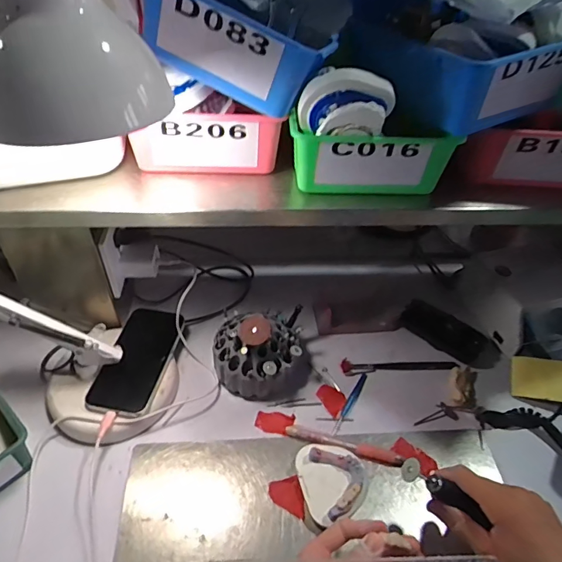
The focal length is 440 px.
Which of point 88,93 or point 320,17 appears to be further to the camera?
point 320,17

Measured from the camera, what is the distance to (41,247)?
59.4 cm

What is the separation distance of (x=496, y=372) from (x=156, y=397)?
17.63 inches

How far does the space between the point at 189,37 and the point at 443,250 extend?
0.65 m

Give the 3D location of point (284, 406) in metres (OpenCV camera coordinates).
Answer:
(0.004, 0.153, 0.535)

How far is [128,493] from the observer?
450 millimetres

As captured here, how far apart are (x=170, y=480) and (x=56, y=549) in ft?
0.38

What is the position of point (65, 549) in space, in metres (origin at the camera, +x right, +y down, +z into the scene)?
(-0.202, 0.252, 0.412)

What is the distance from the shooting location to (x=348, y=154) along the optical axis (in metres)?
0.39

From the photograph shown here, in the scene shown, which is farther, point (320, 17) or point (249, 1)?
point (320, 17)

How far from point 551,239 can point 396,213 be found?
31.3 centimetres

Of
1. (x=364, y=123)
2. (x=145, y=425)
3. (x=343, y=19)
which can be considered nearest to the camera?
(x=364, y=123)

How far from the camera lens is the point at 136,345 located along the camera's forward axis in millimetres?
532

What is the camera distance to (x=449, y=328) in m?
0.61

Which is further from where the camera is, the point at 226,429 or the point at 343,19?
the point at 226,429

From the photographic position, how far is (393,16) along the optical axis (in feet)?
1.31

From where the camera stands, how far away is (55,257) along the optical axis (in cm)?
59.8

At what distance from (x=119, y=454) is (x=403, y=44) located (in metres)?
0.50

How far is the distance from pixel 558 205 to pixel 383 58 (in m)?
0.34

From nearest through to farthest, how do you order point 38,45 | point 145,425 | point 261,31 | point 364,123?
1. point 38,45
2. point 261,31
3. point 364,123
4. point 145,425

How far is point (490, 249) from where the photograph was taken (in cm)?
75.8

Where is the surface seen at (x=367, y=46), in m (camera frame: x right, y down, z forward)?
(0.084, -0.226, 0.423)

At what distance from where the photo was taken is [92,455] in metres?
0.47
